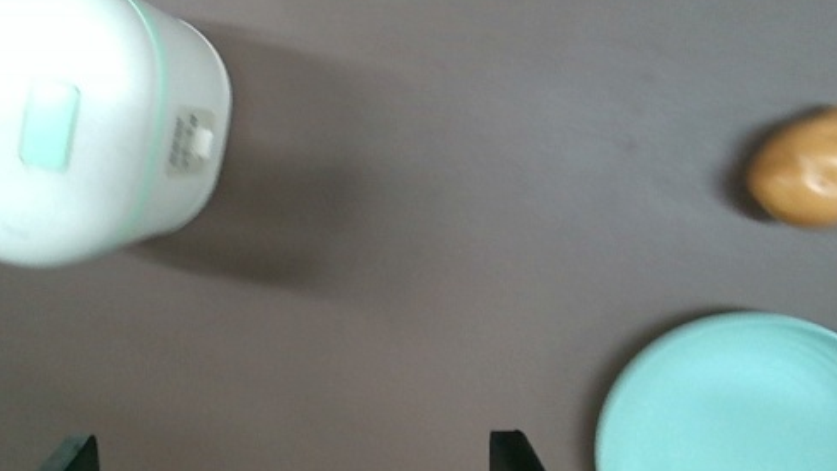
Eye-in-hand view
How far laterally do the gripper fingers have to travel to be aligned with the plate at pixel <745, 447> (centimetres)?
right 28.2 cm
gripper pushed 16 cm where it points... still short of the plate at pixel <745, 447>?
yes
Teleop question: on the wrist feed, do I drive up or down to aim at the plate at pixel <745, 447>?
down
